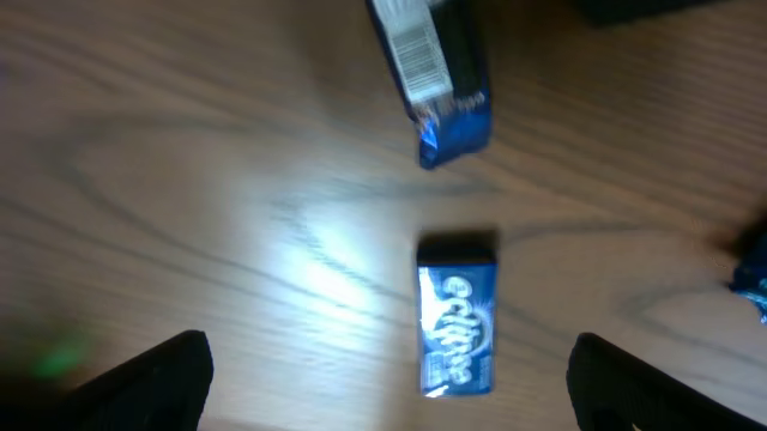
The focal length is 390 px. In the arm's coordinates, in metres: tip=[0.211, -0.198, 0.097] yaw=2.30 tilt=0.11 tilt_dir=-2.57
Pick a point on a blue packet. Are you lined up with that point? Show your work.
Blue packet: at (424, 28)
Where the gripper would land: (380, 215)
Offset right in the picture ~ 0.015 m
Offset up in the picture ~ 0.080 m
Picture right, in the arm's axes = (cos(yaw), sin(yaw)) = (cos(2.30), sin(2.30)) = (-0.666, 0.746)
Picture up, in the arm's axes = (-sin(yaw), cos(yaw)) = (-0.746, -0.666)
Move = offset right * picture right + offset up * picture up = 0.015 * (-0.666, 0.746) + 0.080 * (-0.746, -0.666) = (-0.070, -0.042) m
Target = tip + move = (0.211, -0.198) + (-0.070, -0.042) = (0.141, -0.240) m
Length of the move = sqrt((-0.070)**2 + (-0.042)**2) = 0.082 m
Lined up (within 0.02 m)? 0.082 >= 0.02, so no
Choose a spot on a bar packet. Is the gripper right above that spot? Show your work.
Bar packet: at (457, 267)
Where the gripper would land: (380, 215)
Offset right in the picture ~ 0.035 m
Offset up in the picture ~ -0.018 m
Picture right, in the arm's axes = (cos(yaw), sin(yaw)) = (cos(2.30), sin(2.30)) = (-0.666, 0.746)
Picture up, in the arm's axes = (-sin(yaw), cos(yaw)) = (-0.746, -0.666)
Move = offset right * picture right + offset up * picture up = 0.035 * (-0.666, 0.746) + (-0.018) * (-0.746, -0.666) = (-0.010, 0.038) m
Target = tip + move = (0.211, -0.198) + (-0.010, 0.038) = (0.201, -0.160) m
Length of the move = sqrt((-0.010)**2 + 0.038**2) = 0.039 m
Lined up (within 0.02 m)? 0.039 >= 0.02, so no
